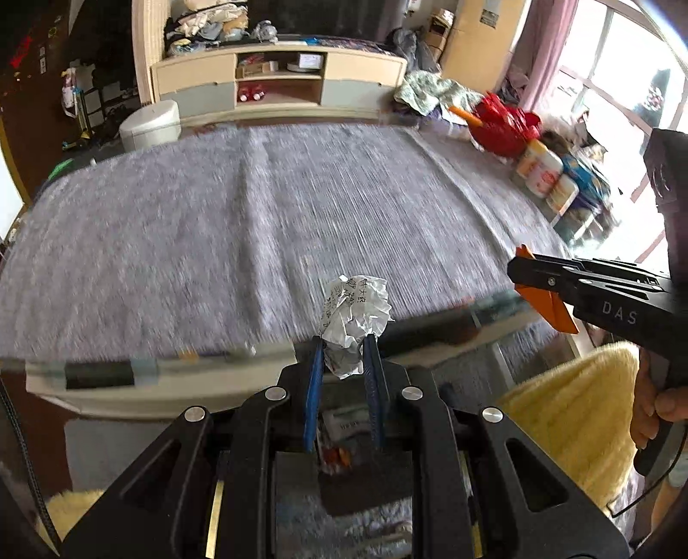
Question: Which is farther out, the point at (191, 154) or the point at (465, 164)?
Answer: The point at (465, 164) is the farther one.

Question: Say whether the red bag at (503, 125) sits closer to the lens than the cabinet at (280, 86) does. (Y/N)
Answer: Y

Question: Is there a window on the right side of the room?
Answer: Yes, there is.

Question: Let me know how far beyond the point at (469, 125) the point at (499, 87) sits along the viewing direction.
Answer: Estimated 0.795 m.

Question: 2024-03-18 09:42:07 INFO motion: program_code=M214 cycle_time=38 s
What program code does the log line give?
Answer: M214

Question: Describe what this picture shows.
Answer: A black gripper reaches over the edge of a table with a grey cloth in a cluttered living room, with a low cabinet at the back and a second black device held by a hand on the right.

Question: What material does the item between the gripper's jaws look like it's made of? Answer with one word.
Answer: Paper

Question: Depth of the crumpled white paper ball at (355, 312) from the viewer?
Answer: It's 0.120 m away.

